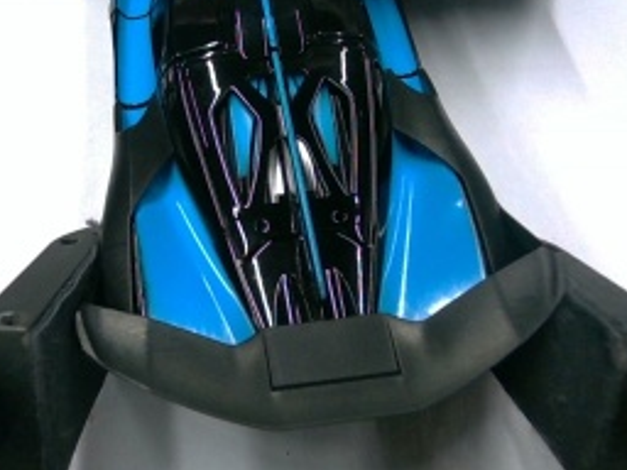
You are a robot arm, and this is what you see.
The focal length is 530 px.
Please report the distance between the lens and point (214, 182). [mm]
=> 77
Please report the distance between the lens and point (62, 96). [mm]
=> 124
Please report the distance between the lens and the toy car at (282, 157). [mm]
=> 78
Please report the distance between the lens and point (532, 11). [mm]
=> 147
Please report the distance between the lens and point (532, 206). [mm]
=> 118
